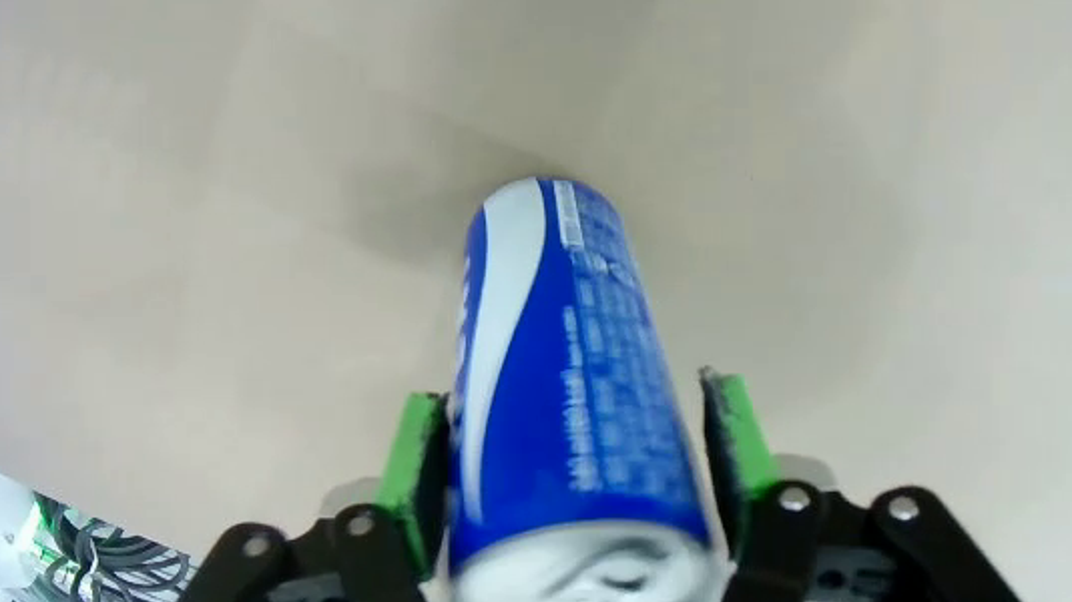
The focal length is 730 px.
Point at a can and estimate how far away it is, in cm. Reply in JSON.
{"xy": [581, 538], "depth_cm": 10.4}
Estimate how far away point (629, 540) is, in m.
0.106
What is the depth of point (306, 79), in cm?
20.2
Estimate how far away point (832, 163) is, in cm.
23.1
